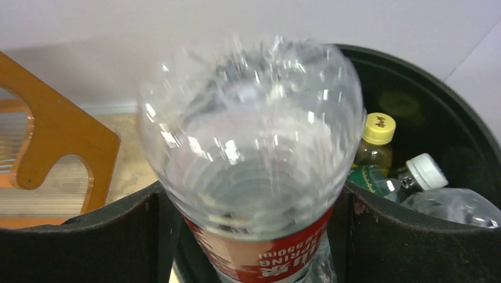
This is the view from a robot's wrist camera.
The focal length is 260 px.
To line up with the bottle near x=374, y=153, the gripper should sidestep right.
The gripper is, relative to the yellow cap near x=380, y=125 in this image, on the left.
